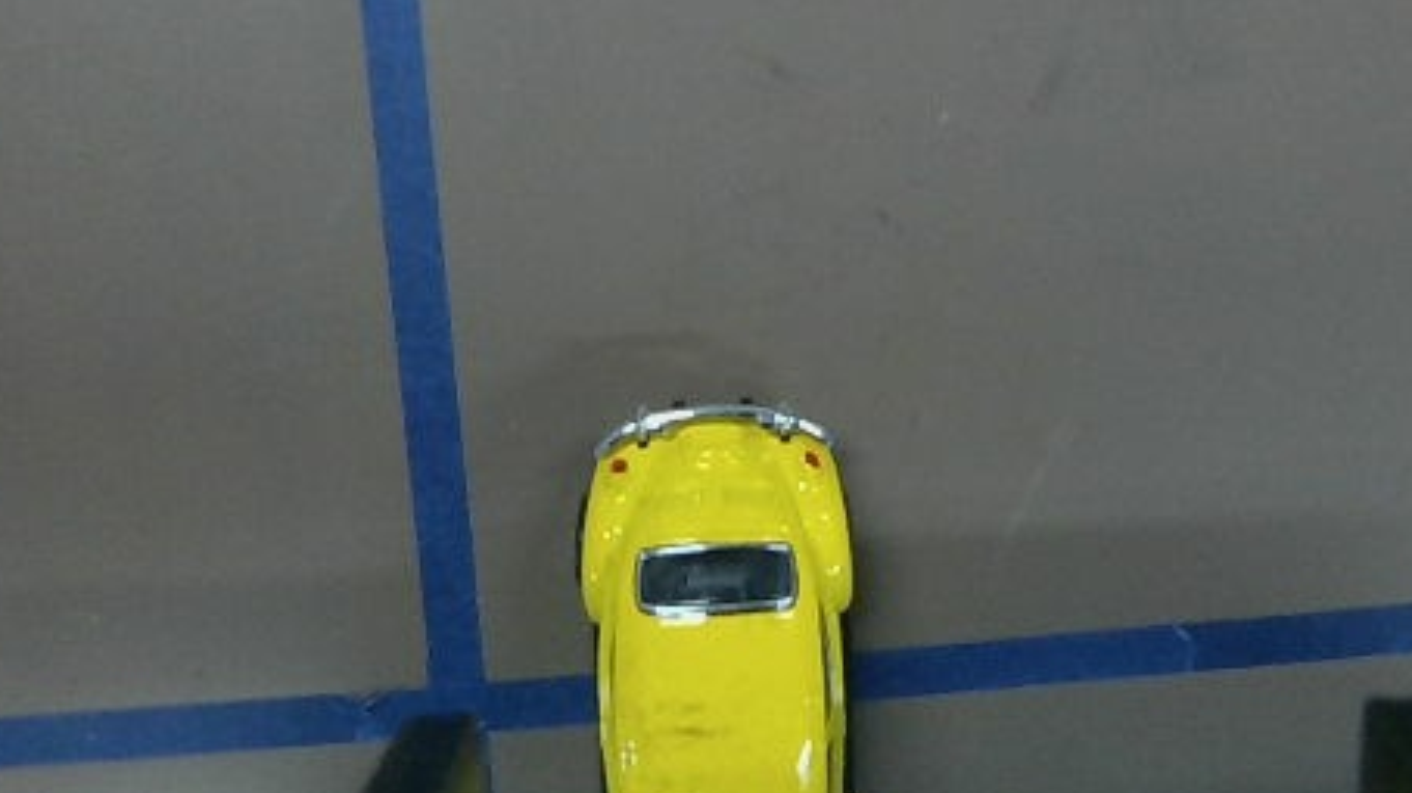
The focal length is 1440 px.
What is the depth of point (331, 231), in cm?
25.6
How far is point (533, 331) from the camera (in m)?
0.26
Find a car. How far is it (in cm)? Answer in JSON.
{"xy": [713, 527], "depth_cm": 24.0}
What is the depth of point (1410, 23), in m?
0.26
